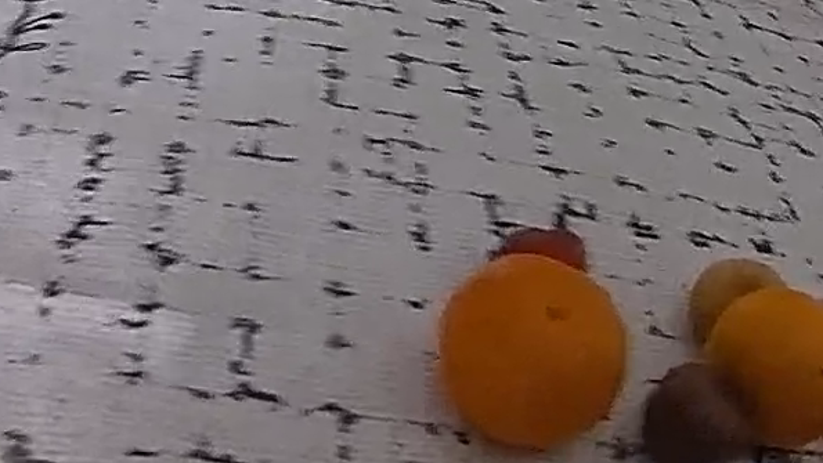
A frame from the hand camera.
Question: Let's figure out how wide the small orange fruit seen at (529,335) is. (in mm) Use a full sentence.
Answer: To grasp the small orange fruit seen at (529,335), the gripper must open about 40 millimeters.

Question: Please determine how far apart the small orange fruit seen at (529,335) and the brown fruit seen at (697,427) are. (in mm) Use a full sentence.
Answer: From the small orange fruit seen at (529,335) to the brown fruit seen at (697,427) it is 47 millimeters.

